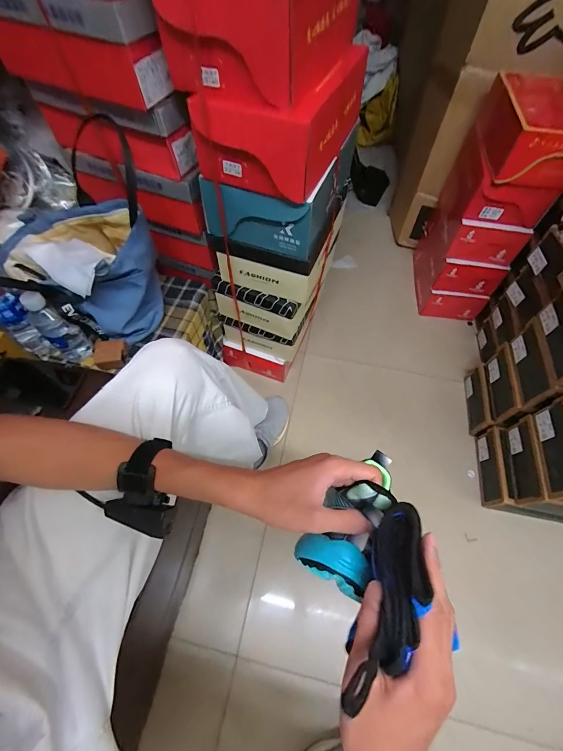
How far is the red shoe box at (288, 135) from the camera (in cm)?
53.4
